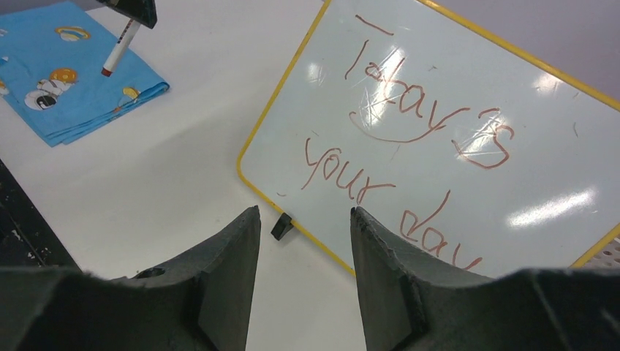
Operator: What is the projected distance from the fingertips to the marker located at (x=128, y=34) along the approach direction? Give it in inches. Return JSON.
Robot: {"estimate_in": 9.4}
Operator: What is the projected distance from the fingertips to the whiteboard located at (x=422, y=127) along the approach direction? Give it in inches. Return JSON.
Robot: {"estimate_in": 6.1}
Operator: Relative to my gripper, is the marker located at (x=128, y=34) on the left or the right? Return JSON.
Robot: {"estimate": "left"}
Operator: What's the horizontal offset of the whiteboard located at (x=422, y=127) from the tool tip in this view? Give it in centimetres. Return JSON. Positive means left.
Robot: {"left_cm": -11.6}
